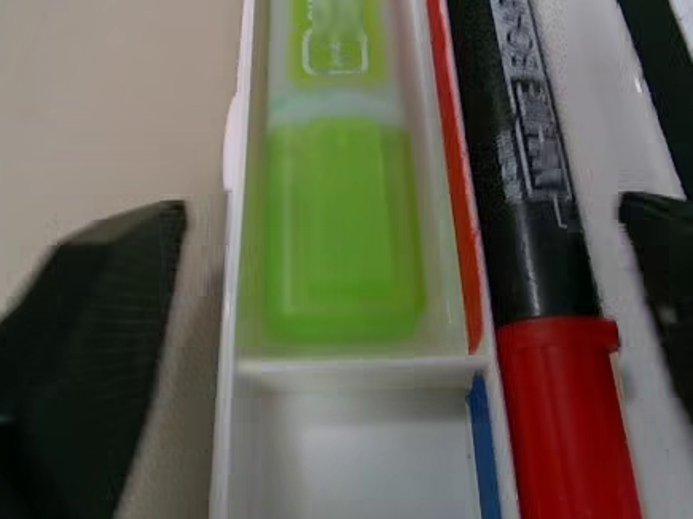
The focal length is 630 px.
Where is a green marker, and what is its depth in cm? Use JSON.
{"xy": [343, 271], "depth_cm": 10.0}
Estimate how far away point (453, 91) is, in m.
0.121
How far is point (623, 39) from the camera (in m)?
0.145
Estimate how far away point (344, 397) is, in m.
0.109
